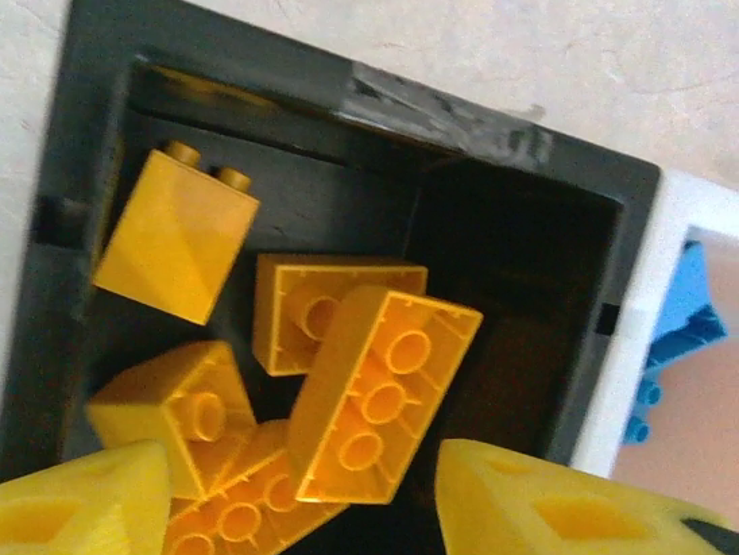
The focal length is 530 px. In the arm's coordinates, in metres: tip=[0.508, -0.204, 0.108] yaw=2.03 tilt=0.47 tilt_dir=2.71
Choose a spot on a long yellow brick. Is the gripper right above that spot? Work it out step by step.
Long yellow brick: at (382, 393)
Where the gripper would land: (223, 360)
Offset right in the picture ~ 0.035 m
Offset up in the picture ~ -0.005 m
Picture right, in the arm's axes = (cos(yaw), sin(yaw)) = (cos(2.03), sin(2.03)) = (-0.443, 0.896)
Picture up, in the arm's axes = (-sin(yaw), cos(yaw)) = (-0.896, -0.443)
Move = offset right * picture right + offset up * picture up = 0.035 * (-0.443, 0.896) + (-0.005) * (-0.896, -0.443) = (-0.011, 0.034) m
Goal = tip + move = (0.508, -0.204) + (-0.011, 0.034) = (0.497, -0.170) m
Length of the move = sqrt((-0.011)**2 + 0.034**2) = 0.036 m
Lined up (within 0.02 m)? 0.036 >= 0.02, so no
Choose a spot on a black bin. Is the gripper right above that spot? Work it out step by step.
Black bin: at (58, 292)
Where the gripper would land: (223, 360)
Offset right in the picture ~ -0.037 m
Offset up in the picture ~ 0.033 m
Picture right, in the arm's axes = (cos(yaw), sin(yaw)) = (cos(2.03), sin(2.03)) = (-0.443, 0.896)
Picture up, in the arm's axes = (-sin(yaw), cos(yaw)) = (-0.896, -0.443)
Move = offset right * picture right + offset up * picture up = -0.037 * (-0.443, 0.896) + 0.033 * (-0.896, -0.443) = (-0.013, -0.048) m
Goal = tip + move = (0.508, -0.204) + (-0.013, -0.048) = (0.495, -0.252) m
Length of the move = sqrt((-0.013)**2 + (-0.048)**2) = 0.050 m
Lined up (within 0.02 m)? 0.050 >= 0.02, so no
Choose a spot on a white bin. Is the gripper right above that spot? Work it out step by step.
White bin: at (631, 346)
Where the gripper would land: (223, 360)
Offset right in the picture ~ 0.082 m
Offset up in the picture ~ 0.011 m
Picture right, in the arm's axes = (cos(yaw), sin(yaw)) = (cos(2.03), sin(2.03)) = (-0.443, 0.896)
Picture up, in the arm's axes = (-sin(yaw), cos(yaw)) = (-0.896, -0.443)
Move = offset right * picture right + offset up * picture up = 0.082 * (-0.443, 0.896) + 0.011 * (-0.896, -0.443) = (-0.046, 0.069) m
Goal = tip + move = (0.508, -0.204) + (-0.046, 0.069) = (0.462, -0.135) m
Length of the move = sqrt((-0.046)**2 + 0.069**2) = 0.083 m
Lined up (within 0.02 m)? 0.083 >= 0.02, so no
